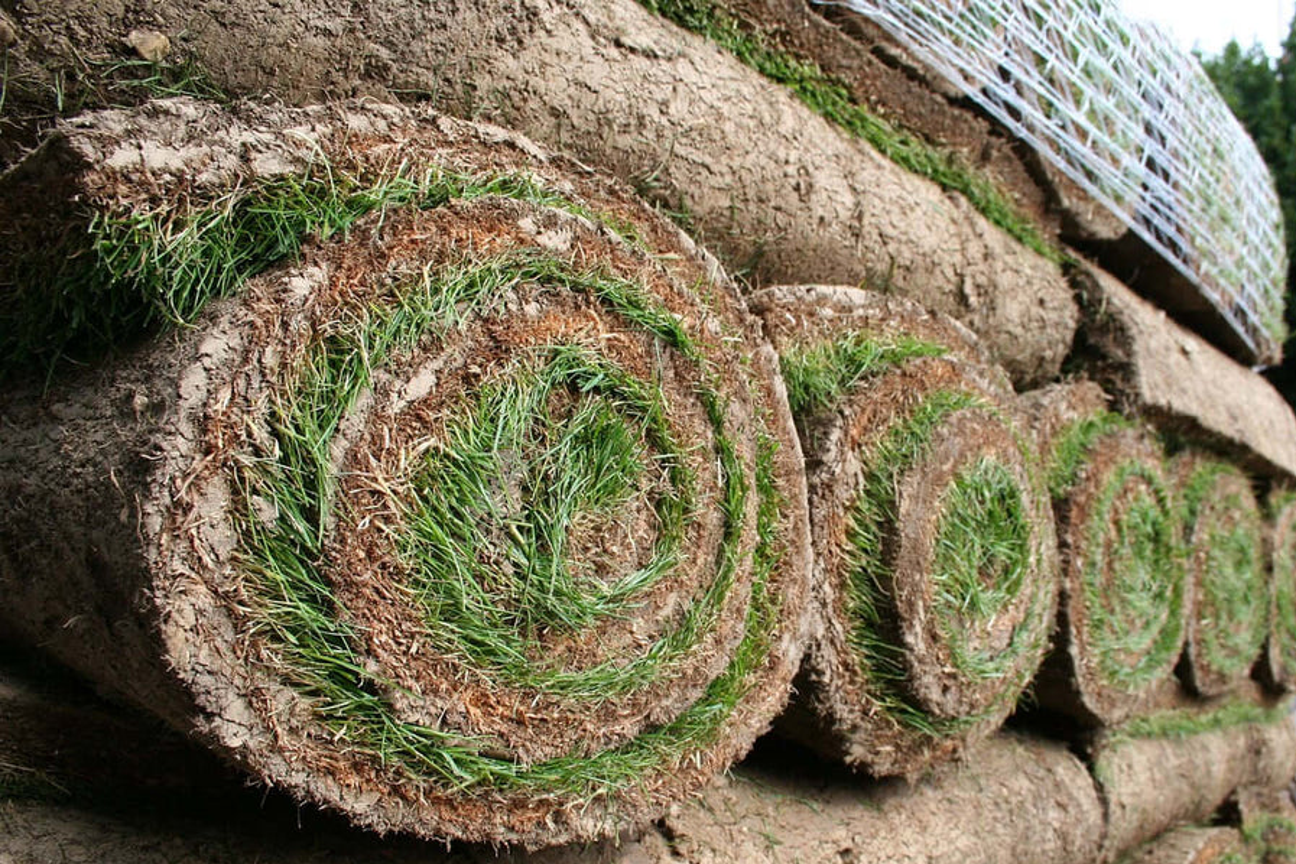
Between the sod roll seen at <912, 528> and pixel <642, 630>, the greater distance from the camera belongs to the sod roll seen at <912, 528>.
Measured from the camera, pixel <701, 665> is 64.1cm away.
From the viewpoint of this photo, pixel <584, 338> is 60.8cm away.
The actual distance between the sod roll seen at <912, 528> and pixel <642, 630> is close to 16.4cm.
